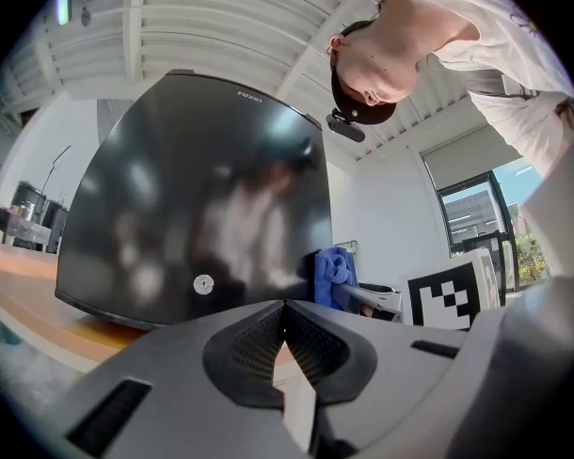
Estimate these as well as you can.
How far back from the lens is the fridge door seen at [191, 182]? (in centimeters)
15.1 centimeters
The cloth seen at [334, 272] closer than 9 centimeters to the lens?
no
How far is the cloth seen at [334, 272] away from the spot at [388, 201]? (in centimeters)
253.4 centimeters
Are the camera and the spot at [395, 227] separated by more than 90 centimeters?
yes
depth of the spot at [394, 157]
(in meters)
1.965 meters
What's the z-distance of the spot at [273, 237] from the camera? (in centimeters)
19.9 centimeters
